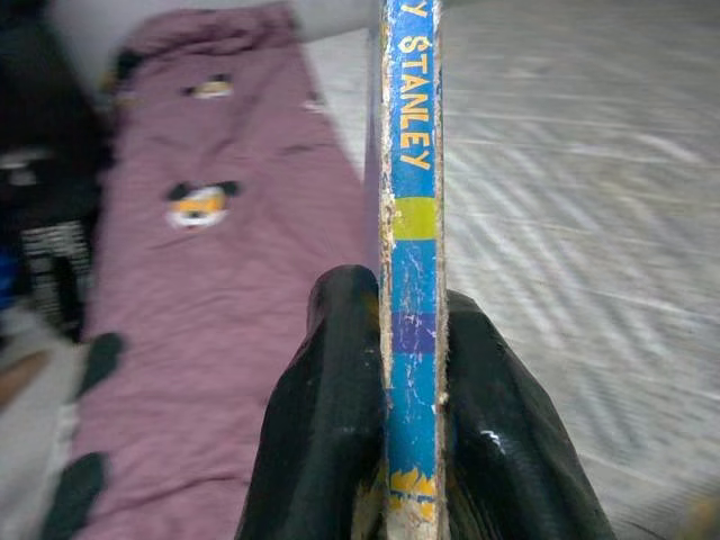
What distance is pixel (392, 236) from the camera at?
about 65 mm
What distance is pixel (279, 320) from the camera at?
about 539 mm
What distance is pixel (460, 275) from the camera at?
about 572 mm
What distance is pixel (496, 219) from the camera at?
about 637 mm
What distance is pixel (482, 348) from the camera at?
about 69 mm
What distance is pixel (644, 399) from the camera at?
about 426 mm
